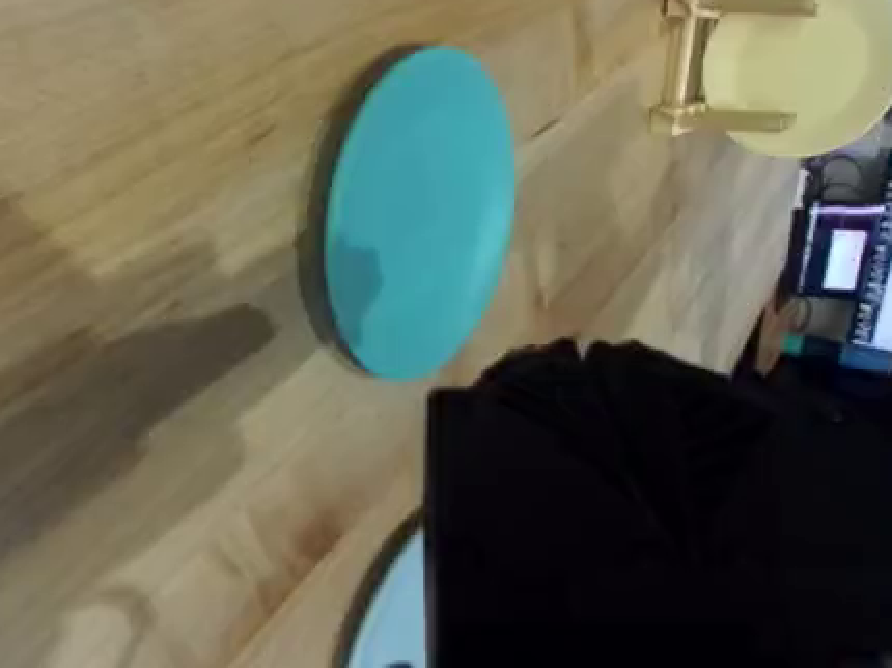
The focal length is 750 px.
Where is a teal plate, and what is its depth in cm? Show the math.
Position in the image: (422, 198)
Edges: (396, 379), (443, 48)
Apparent size = √((443 − 396)² + (379 − 48)²) = 334 px
Physical size ≈ 11.4 cm
Distance from the camera = focal length × physical size ÷ apparent size = 750 × 11.4 ÷ 334 = 25.6 cm
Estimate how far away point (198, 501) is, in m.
0.209
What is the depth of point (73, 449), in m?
0.173
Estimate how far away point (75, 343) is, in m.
0.168
